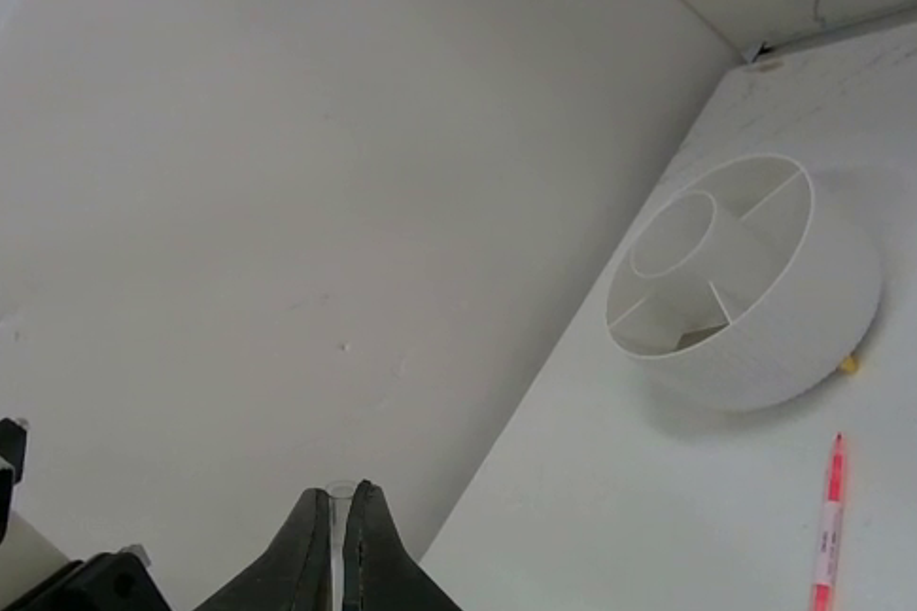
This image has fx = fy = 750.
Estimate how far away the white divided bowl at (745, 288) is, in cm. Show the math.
Real span ≈ 14.0 cm
Opposite edges: (661, 208), (827, 373)
Apparent span = √((827 − 661)² + (373 − 208)²) = 234 px
Distance = focal length × real span / apparent span = 750 × 14.0 / 234 = 44.9 cm
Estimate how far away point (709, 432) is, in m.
0.510
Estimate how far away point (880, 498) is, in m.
0.389
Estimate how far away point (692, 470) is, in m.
0.506
